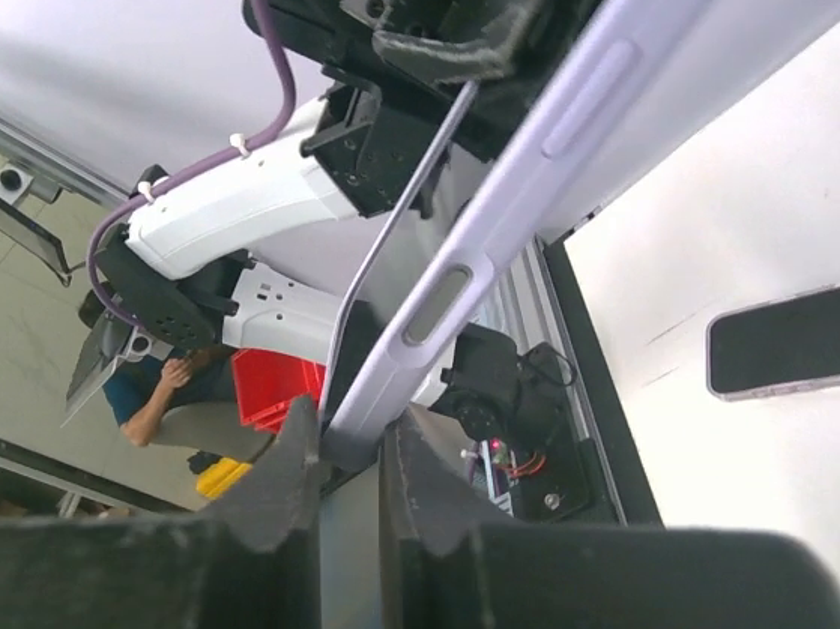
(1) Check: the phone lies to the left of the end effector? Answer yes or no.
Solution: no
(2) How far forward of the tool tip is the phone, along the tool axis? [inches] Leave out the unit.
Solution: 7.4
